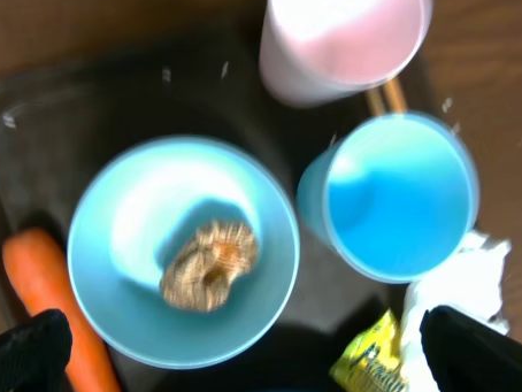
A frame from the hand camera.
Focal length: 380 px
left or right of the gripper, the pink cup @ (343, 32)?
right
find the forward offset of the light-blue cup @ (389, 193) from the fingertips along the approach axis
A rough figure will do.
around 5 inches
Left or right of the gripper: the light-blue cup @ (389, 193)?
right
Measured only along the gripper's pointing direction, how far away from the fingertips is the pink cup @ (343, 32)? A rough figure will do.
around 5 inches
